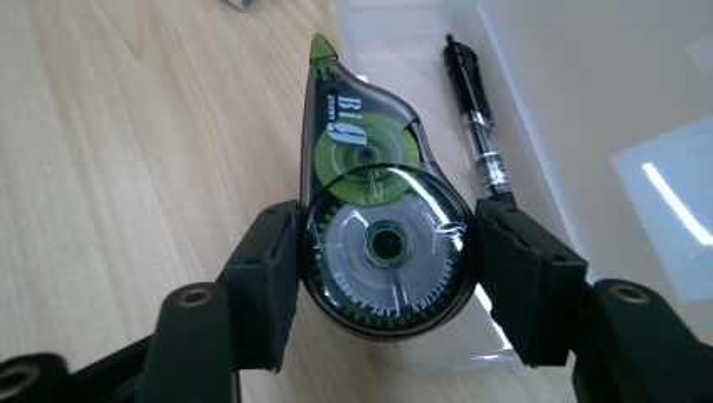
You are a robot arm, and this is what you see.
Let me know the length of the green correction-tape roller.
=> ~6.2cm
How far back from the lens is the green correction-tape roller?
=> ~8.2cm
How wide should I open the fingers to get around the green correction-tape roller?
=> ~3.7cm
